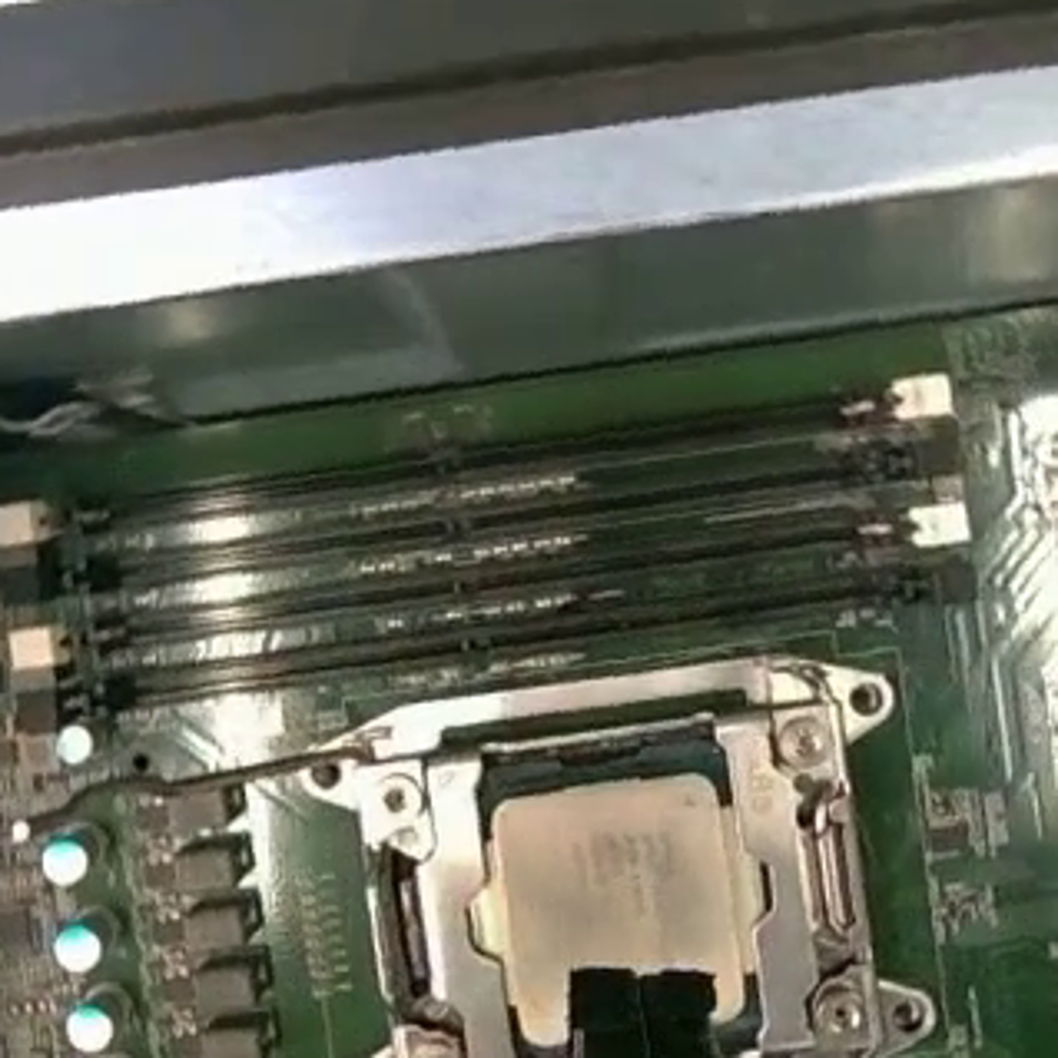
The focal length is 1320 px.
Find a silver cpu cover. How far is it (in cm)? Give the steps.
Pixel: (668, 837)
Endpoints: (374, 924), (858, 862)
Size in the image = sqrt((858 - 374)^2 + (924 - 862)^2) = 488 px
Actual size: about 8.2 cm
Depth = focal length * actual size / size in the image = 1320 * 8.2 / 488 = 22.2 cm
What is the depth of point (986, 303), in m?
0.22
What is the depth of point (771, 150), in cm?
7.9
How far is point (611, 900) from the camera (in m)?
0.22
